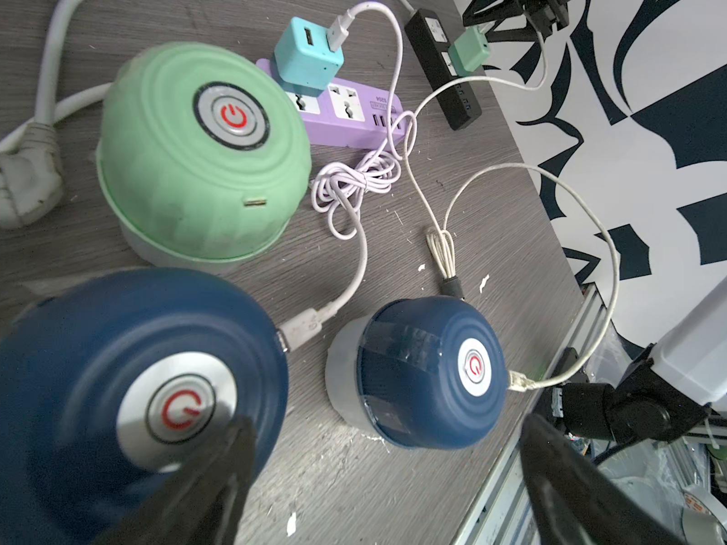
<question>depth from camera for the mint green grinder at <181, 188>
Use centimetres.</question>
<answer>11.6 cm.</answer>
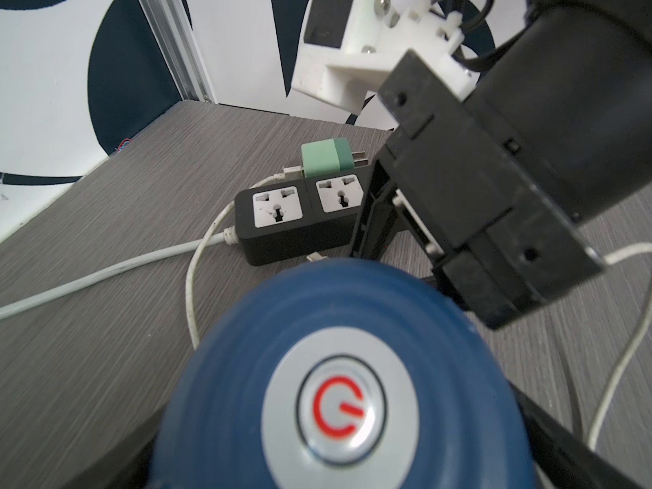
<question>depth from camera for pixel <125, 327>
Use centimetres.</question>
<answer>19.2 cm.</answer>
